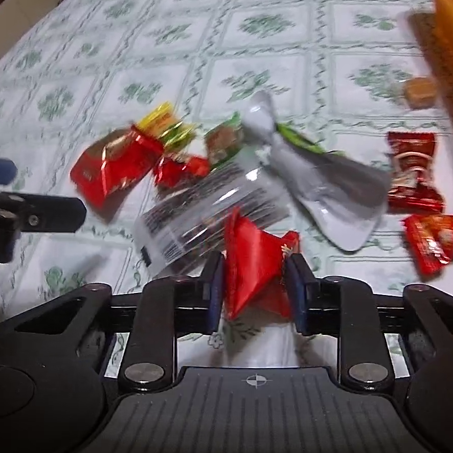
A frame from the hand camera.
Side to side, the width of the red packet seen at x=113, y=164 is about 3.8 centimeters.
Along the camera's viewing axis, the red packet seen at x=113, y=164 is 23.4 centimeters out.
